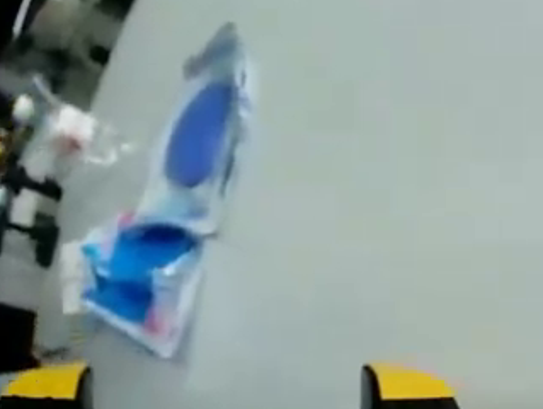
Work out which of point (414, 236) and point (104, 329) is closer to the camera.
point (414, 236)

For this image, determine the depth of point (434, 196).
about 169 millimeters

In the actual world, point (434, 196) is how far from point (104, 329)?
about 369 millimeters

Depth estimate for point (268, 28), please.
about 328 millimeters

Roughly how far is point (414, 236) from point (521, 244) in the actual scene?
about 56 millimeters

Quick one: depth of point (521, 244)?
about 131 millimeters

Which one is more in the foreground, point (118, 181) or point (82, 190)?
point (118, 181)

